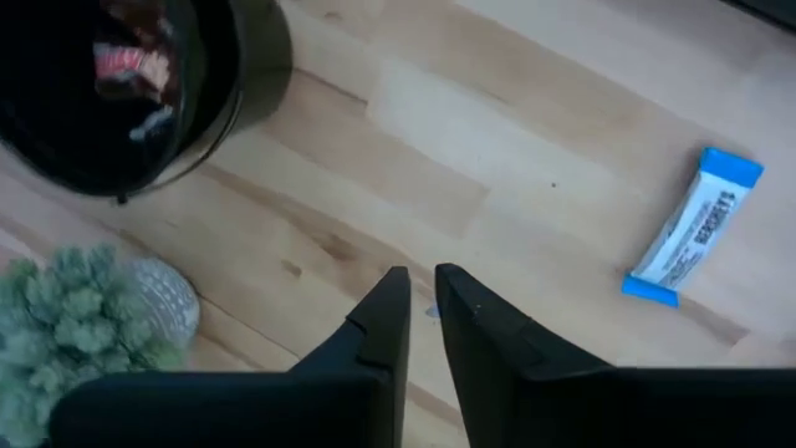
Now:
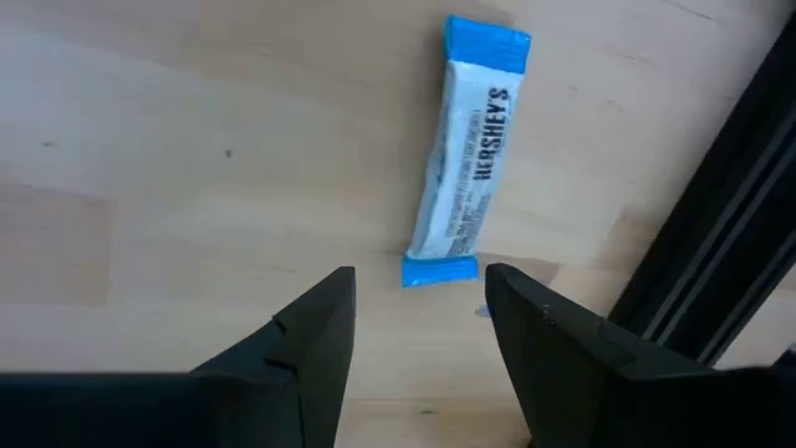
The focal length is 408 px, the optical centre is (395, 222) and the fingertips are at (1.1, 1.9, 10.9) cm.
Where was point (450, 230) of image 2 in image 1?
[666, 267]
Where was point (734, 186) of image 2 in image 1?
out of view
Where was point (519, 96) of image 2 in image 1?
[743, 201]
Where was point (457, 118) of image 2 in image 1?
[693, 202]
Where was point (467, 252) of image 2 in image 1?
[673, 287]
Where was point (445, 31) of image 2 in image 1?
[702, 154]
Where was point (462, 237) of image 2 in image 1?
[673, 274]
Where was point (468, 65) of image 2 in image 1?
[712, 175]
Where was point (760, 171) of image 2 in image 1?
out of view
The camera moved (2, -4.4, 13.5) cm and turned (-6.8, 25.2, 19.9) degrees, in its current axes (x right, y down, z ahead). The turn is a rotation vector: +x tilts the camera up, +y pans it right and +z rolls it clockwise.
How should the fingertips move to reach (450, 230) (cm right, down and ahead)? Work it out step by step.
In image 1: (666, 267)
Lens distortion: small
Without the rotation = (666, 267) rotated by (6.8, -25.2, -19.9) degrees = (450, 163)
Parallax in y = 163 − 230 = -67 px
Pixels from centre = 163 − 222 = -59 px
Depth = (focal length × move down − pixels from centre × move ahead) / parallax = (408 × (-4.4) − (-59) × 13.5) / (-67) = (-1795.2 − (-796.5)) / (-67) = -998.7 / (-67) = 14.9 cm
Right of the camera = (x − centre x) × depth / focal length = (450 − 395) × 14.9 / 408 = 2.0 cm
Down from the camera = (y − centre y) × depth / focal length = (230 − 222) × 14.9 / 408 = 0.3 cm
Offset = (right, down, depth) − fingertips = (2.0, 0.3, 14.9) − (1.1, 1.9, 10.9) = (0.9, -1.6, 4.0) cm
If I closed now, would that point be between the fingertips? no
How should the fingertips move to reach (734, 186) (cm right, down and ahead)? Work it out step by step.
In image 1: out of view, so can't triangulate
Depth ≈ 17.5 cm
Right of the camera ≈ 14.8 cm
Down from the camera ≈ -1.6 cm
Offset = (right, down, depth) − fingertips = (14.8, -1.6, 17.5) − (1.1, 1.9, 10.9) = (13.7, -3.5, 6.6) cm
If I closed now, would that point be between the fingertips? no
